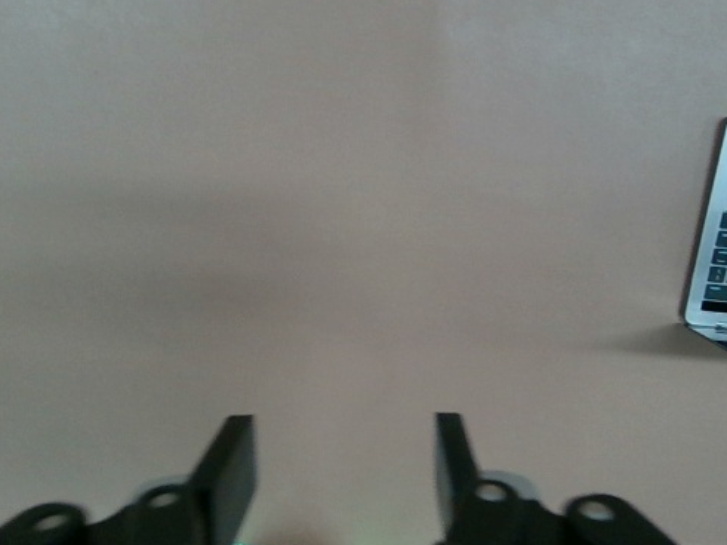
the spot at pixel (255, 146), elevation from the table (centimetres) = 0.0
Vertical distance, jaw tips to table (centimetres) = 41.4
